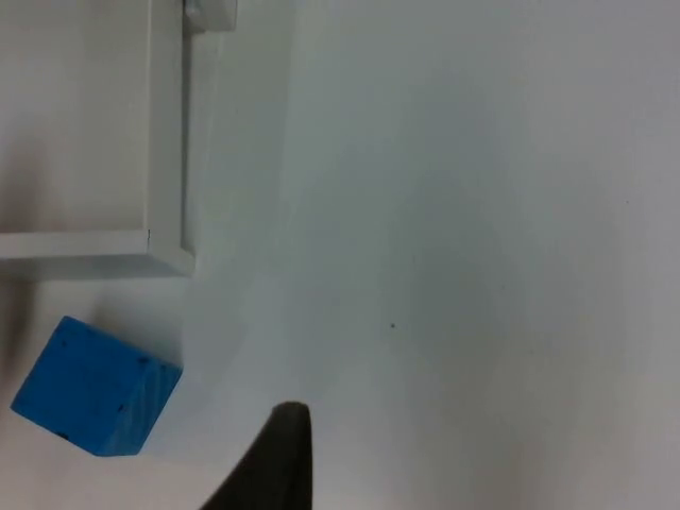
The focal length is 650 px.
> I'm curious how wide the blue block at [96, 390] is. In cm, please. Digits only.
7
